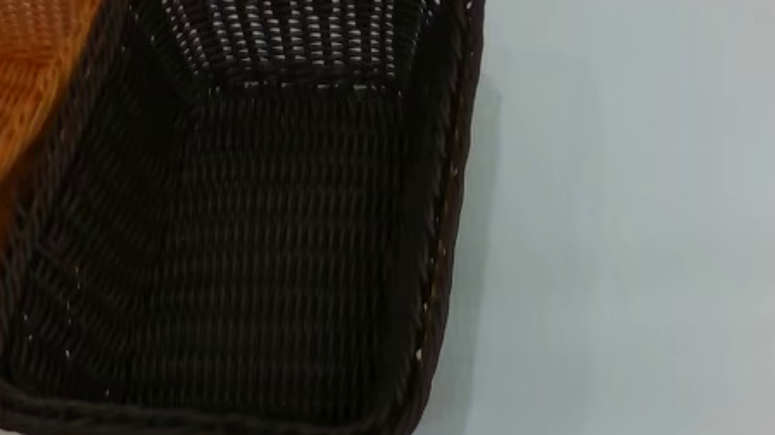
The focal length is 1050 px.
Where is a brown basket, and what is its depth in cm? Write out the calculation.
Location: (223, 285)
Edges: (41, 167), (454, 229)
Apparent span = √((454 − 41)² + (229 − 167)²) = 418 px
True span ≈ 20.8 cm
Depth = focal length × true span ÷ apparent span = 1050 × 20.8 ÷ 418 = 52.2 cm
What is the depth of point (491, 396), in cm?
51.8
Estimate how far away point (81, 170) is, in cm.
53.4
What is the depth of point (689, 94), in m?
0.61
